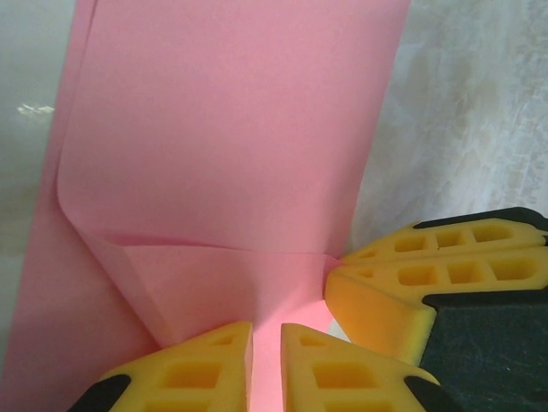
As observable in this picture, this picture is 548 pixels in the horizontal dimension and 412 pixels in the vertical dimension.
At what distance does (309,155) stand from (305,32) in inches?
1.26

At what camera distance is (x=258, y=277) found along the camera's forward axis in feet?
0.320

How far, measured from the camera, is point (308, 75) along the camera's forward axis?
9.5cm

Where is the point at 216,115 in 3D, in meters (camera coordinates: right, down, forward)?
(-0.013, -0.020, 0.077)

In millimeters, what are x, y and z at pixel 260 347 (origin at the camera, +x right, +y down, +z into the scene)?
(-4, 42, 104)

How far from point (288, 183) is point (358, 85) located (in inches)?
1.62

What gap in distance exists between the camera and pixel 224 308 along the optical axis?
9.1cm

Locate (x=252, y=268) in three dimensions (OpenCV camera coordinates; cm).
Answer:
(-0.6, 1.7, 9.5)

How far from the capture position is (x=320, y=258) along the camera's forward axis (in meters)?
0.116

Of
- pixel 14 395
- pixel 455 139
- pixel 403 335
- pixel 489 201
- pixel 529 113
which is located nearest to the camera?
pixel 14 395

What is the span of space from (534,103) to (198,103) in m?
0.310

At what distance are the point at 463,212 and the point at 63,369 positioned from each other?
21.7 cm

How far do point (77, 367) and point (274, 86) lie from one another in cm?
7.5

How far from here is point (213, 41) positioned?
0.239ft

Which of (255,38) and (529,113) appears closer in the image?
(255,38)

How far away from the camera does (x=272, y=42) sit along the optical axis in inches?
3.29

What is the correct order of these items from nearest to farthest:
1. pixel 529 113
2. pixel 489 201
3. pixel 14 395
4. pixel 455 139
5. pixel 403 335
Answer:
1. pixel 14 395
2. pixel 403 335
3. pixel 455 139
4. pixel 489 201
5. pixel 529 113

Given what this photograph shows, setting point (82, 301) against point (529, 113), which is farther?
point (529, 113)

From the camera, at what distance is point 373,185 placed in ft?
0.431

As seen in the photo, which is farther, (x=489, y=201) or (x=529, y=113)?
(x=529, y=113)

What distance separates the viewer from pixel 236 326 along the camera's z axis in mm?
86

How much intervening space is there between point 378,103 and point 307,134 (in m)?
0.038

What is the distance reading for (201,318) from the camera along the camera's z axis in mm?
85
